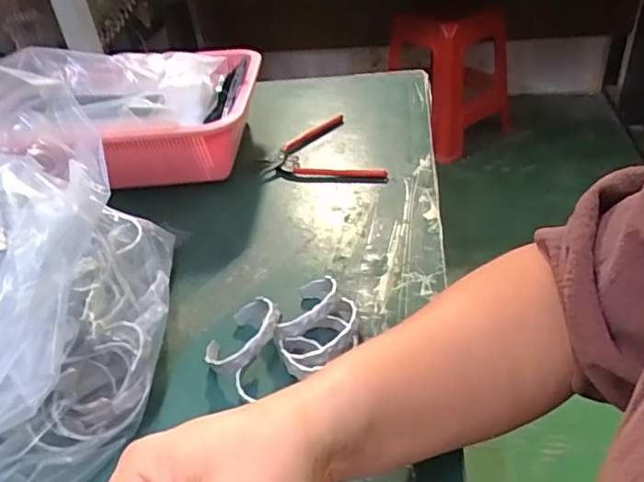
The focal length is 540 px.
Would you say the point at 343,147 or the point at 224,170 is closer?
the point at 224,170

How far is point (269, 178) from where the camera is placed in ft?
1.925

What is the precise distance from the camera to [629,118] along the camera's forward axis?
2.309 meters

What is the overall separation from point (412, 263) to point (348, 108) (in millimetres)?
310

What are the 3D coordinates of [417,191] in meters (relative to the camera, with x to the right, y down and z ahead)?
(0.094, -0.048, 0.536)

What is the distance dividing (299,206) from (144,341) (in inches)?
9.06

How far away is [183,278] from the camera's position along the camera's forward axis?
471 mm

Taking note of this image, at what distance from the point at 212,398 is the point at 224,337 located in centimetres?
5.3

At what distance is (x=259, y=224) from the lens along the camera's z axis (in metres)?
0.523

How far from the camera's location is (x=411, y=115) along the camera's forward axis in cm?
68.2

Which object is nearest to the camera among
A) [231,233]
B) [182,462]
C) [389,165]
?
[182,462]

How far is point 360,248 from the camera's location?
47.6 centimetres

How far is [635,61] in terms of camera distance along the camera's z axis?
2.149 meters

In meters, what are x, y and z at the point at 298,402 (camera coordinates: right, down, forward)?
(-0.010, 0.068, 0.229)

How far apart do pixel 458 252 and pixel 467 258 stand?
0.037 m

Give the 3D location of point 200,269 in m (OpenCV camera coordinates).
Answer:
(-0.108, 0.026, 0.482)

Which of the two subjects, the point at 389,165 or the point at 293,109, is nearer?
the point at 389,165

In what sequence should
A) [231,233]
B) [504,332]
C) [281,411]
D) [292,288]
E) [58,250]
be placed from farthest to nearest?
[231,233] > [292,288] > [58,250] > [504,332] > [281,411]

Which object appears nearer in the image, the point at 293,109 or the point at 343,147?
the point at 343,147

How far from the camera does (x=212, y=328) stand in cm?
41.9

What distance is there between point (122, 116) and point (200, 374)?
268 millimetres

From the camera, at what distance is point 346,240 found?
1.610ft

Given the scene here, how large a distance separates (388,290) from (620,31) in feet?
7.602
